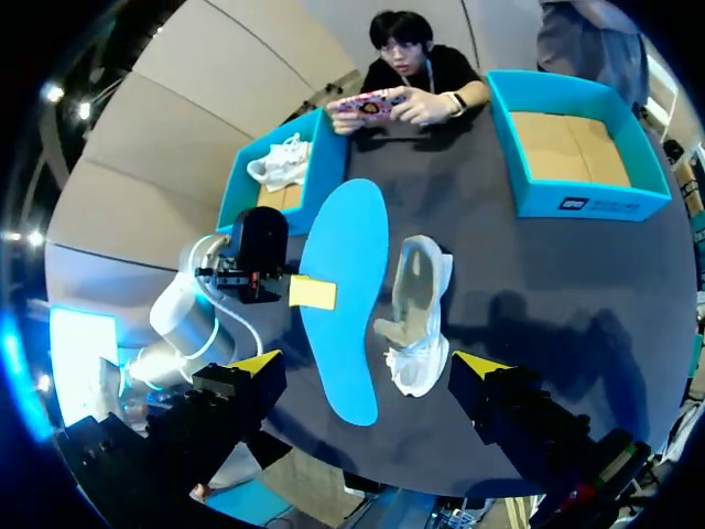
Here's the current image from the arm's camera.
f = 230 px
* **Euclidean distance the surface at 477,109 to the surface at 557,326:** 54.2 centimeters
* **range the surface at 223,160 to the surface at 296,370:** 208.2 centimeters
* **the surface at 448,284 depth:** 42.9 centimeters
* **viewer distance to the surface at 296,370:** 55.8 centimeters
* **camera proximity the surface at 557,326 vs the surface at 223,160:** the surface at 557,326
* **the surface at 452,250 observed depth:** 43.6 centimeters
